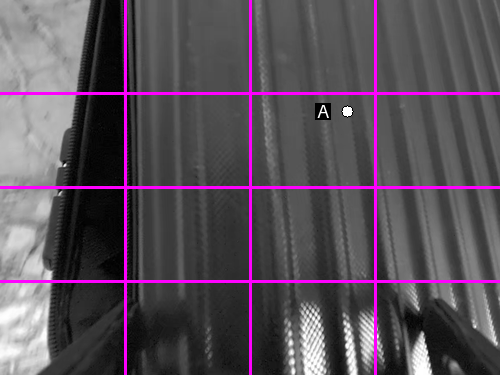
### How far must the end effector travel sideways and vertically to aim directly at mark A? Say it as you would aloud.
Right by two centimetres, up by five centimetres.

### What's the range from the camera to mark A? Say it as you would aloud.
Ten centimetres.

